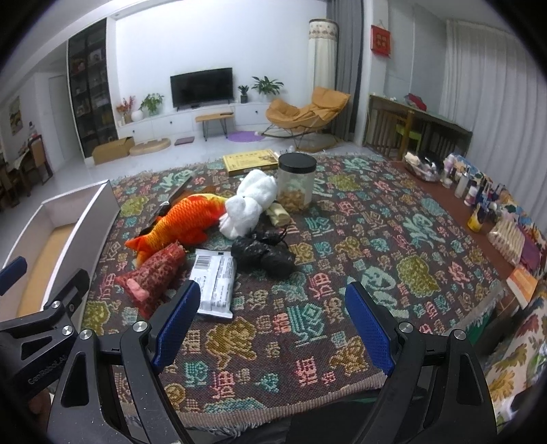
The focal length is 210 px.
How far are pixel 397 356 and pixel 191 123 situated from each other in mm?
3182

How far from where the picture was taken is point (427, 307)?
25.7cm

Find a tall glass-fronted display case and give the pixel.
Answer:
(91,84)

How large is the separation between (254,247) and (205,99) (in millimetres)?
2965

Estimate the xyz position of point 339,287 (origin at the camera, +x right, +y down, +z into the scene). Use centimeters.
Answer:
(10.6, 9.3, 30.1)

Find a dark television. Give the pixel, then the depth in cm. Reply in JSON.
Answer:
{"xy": [201, 87], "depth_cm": 236.4}

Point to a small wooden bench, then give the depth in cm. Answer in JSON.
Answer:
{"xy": [213, 117], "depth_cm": 246.9}

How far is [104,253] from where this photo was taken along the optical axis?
0.346 meters

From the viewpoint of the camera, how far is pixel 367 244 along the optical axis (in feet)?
1.219

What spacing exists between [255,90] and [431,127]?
7.491 ft

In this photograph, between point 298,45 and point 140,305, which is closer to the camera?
point 140,305

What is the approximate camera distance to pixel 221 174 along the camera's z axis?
0.575m

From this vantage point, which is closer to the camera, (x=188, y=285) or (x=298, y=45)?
(x=188, y=285)

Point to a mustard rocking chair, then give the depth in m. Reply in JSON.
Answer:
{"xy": [304, 112], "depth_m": 2.054}

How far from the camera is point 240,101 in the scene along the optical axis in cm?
254.8

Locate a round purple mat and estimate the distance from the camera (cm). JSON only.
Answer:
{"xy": [243, 136], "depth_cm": 262.8}

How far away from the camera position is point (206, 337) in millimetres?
242

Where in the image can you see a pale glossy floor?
(78, 171)

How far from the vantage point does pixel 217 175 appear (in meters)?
0.567

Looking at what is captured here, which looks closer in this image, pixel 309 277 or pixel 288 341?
pixel 288 341

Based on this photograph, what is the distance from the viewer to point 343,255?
1.133 feet

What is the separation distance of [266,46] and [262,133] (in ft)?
4.296

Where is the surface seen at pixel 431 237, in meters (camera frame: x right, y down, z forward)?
(0.368, 0.024, 0.378)
